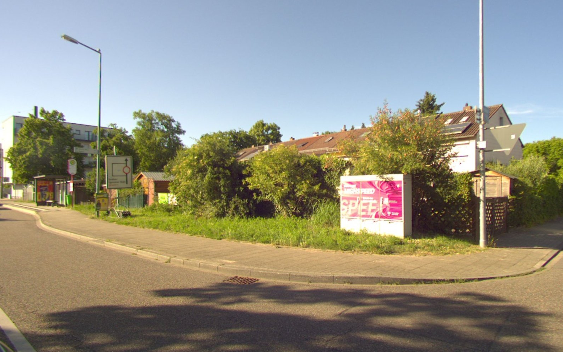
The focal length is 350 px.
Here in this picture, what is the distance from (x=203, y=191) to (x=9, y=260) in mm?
7692

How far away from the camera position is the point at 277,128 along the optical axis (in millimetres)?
73079

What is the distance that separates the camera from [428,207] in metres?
9.74

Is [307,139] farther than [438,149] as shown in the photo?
Yes

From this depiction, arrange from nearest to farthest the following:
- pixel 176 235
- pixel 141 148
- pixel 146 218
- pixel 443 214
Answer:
pixel 443 214 → pixel 176 235 → pixel 146 218 → pixel 141 148

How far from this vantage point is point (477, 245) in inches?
352

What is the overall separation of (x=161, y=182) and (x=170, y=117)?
34415mm

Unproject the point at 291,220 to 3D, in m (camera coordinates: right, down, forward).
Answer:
(0.37, 1.55, 12.60)

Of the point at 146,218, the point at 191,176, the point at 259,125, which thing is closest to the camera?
the point at 191,176

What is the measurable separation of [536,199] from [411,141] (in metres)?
8.09

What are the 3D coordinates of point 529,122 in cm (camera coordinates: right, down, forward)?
(604, -126, 853)

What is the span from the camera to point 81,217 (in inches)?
738

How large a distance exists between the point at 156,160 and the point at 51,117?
15545 millimetres

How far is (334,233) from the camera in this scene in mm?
10161

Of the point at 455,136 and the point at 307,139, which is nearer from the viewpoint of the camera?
the point at 455,136

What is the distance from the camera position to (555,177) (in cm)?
1769

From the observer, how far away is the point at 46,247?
9781 millimetres

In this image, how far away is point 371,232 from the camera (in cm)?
976

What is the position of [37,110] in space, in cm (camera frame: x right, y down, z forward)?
(-3353, -870, 4974)

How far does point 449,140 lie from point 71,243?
447 inches

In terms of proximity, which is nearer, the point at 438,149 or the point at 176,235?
the point at 438,149

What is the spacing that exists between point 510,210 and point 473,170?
185cm

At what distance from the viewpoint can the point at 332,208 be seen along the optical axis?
39.5ft
